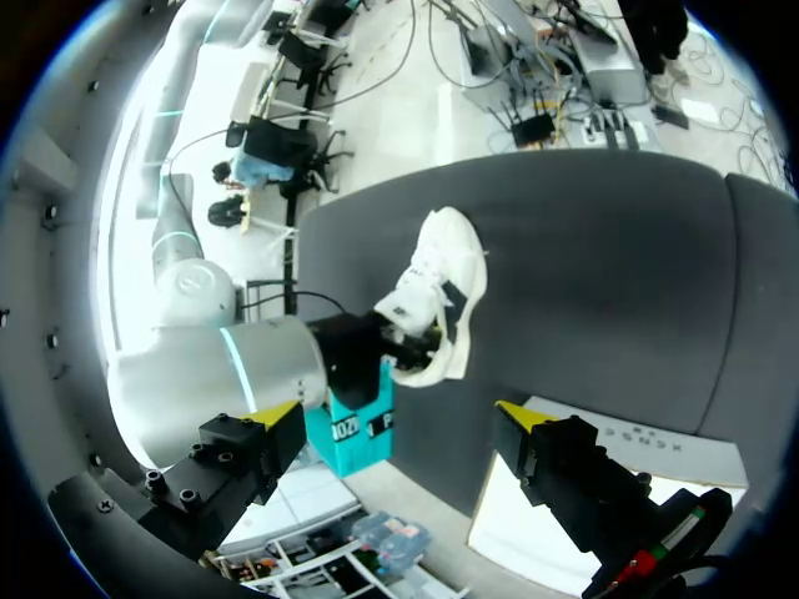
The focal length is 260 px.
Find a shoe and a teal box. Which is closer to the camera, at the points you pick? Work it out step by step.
Shoe: pixel (420, 306), depth ≈ 36.6 cm
Teal box: pixel (351, 439), depth ≈ 51.9 cm
Comparison: 36.6 < 51.9
Answer: shoe
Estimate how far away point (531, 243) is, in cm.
33.0
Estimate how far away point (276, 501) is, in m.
2.191
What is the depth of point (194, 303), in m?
0.191
